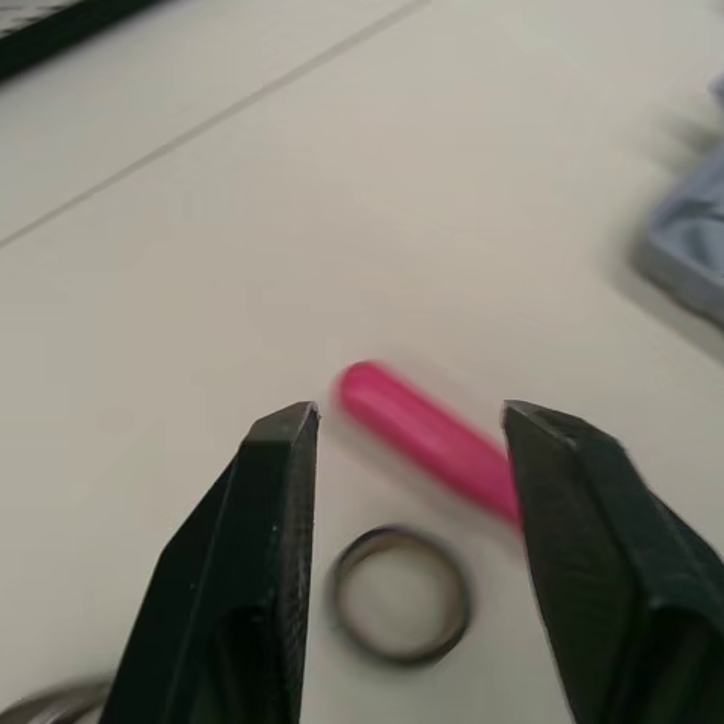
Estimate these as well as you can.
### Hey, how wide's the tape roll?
4.1 cm.

